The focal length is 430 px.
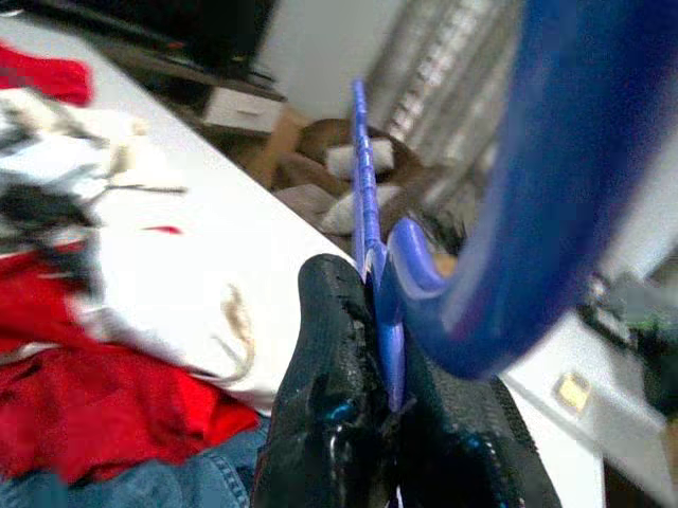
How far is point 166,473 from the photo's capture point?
0.279m

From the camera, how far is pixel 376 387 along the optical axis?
63 millimetres

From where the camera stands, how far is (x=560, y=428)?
709 mm

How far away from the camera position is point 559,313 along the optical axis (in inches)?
2.66

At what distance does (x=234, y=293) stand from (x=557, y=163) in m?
0.335

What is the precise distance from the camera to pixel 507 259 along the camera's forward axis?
6.6cm

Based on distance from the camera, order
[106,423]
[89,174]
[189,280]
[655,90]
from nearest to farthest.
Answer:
[655,90] → [106,423] → [189,280] → [89,174]

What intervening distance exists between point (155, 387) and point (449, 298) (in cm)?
29.3

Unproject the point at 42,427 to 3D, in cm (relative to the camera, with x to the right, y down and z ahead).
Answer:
(-18.6, 11.1, 26.8)

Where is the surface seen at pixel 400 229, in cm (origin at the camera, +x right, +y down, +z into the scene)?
(1.1, -0.4, 7.7)

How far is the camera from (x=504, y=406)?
6.7cm

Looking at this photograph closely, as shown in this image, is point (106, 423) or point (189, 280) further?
point (189, 280)

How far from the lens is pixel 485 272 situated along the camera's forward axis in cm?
6.7

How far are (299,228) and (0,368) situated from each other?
2.043ft

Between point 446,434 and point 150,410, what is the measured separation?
0.286 metres

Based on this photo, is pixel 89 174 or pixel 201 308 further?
pixel 89 174

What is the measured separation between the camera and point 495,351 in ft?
0.217
